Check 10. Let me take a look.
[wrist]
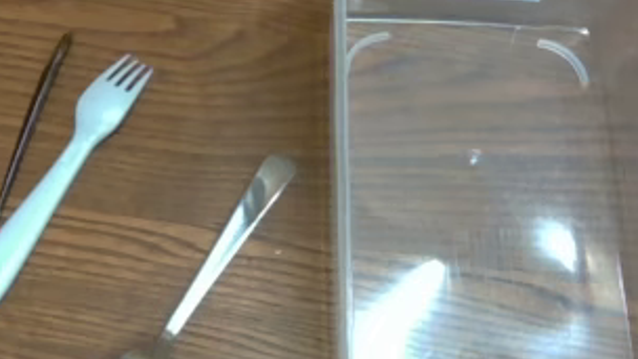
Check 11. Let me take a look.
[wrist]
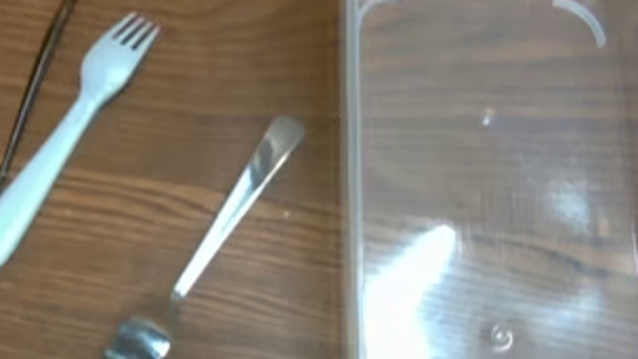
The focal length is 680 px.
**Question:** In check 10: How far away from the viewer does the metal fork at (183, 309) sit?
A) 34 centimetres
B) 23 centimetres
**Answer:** A) 34 centimetres

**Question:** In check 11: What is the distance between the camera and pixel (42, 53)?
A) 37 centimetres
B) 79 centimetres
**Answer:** A) 37 centimetres

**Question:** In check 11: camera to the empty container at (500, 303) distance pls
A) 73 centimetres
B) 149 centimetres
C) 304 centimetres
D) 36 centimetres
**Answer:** D) 36 centimetres

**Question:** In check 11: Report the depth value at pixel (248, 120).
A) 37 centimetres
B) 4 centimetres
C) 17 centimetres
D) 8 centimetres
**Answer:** A) 37 centimetres

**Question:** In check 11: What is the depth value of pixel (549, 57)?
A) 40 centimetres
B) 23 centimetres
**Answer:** A) 40 centimetres

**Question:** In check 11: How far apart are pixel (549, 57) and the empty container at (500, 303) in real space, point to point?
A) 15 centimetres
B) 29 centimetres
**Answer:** A) 15 centimetres

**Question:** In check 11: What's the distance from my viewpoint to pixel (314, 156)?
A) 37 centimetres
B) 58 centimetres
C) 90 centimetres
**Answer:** A) 37 centimetres

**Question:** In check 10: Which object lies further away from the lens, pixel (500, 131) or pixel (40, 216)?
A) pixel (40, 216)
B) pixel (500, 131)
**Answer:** B) pixel (500, 131)

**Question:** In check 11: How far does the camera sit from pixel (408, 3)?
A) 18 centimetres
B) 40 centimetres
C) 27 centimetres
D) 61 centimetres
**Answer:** B) 40 centimetres

